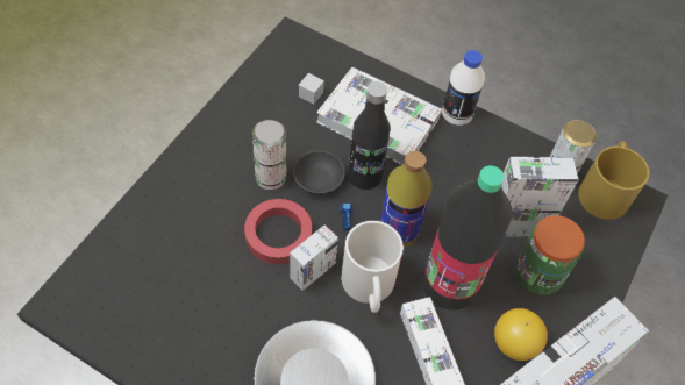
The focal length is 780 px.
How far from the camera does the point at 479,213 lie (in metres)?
1.02

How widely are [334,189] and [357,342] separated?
0.882 ft

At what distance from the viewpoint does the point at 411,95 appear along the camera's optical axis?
1425 mm

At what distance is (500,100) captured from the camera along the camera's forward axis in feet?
7.45

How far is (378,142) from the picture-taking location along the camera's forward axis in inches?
48.54

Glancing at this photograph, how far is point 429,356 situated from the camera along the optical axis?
1154 millimetres

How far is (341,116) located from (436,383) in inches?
19.68

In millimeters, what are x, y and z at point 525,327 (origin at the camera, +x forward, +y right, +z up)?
(1150, 264, -195)

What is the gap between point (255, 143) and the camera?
4.056 feet

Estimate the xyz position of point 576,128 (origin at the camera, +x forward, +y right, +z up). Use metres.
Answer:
(1.271, 0.375, 0.103)

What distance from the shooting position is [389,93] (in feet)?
4.68

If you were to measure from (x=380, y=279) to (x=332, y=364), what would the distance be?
0.14 m

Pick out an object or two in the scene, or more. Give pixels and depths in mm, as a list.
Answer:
- mug (619, 173): 1358 mm
- bottle (370, 140): 1227 mm
- box (313, 257): 1173 mm

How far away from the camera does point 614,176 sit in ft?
4.49
